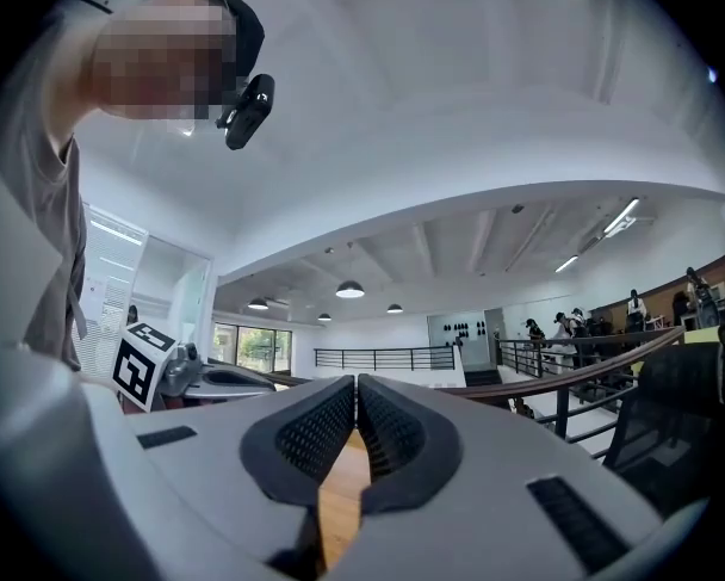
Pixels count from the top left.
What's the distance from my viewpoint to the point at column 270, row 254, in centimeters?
172.3 cm

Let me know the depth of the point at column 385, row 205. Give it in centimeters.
123.5 cm

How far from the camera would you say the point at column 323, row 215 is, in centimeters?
150.4 cm

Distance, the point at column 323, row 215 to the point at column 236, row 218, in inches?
75.8 in

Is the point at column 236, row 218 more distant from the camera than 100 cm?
yes

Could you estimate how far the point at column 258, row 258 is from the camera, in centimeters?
180.8 cm

